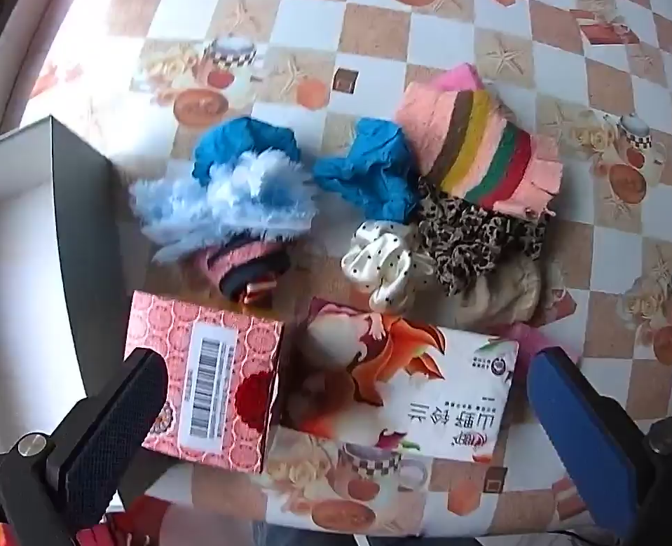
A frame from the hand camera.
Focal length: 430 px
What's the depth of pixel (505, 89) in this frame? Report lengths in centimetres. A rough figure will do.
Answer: 32
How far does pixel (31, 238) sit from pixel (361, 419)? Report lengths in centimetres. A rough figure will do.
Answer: 29
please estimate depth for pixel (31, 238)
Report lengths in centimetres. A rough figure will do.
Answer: 29
